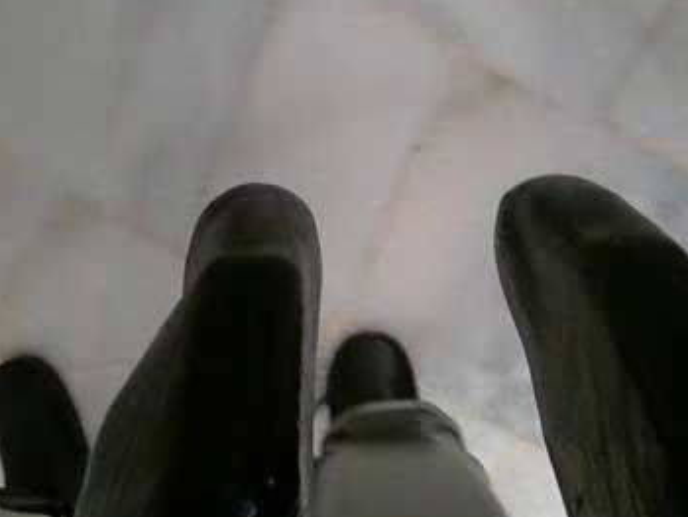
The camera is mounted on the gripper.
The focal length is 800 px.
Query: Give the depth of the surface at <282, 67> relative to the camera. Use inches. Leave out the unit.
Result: 25.1
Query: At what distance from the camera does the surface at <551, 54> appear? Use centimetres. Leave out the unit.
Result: 63.1
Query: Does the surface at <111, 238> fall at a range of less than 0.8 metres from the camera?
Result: Yes.
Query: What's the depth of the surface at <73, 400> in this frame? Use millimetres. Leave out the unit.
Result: 650
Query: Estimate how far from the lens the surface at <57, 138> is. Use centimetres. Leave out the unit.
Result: 64.6
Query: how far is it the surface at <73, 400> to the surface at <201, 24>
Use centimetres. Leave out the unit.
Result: 33.2
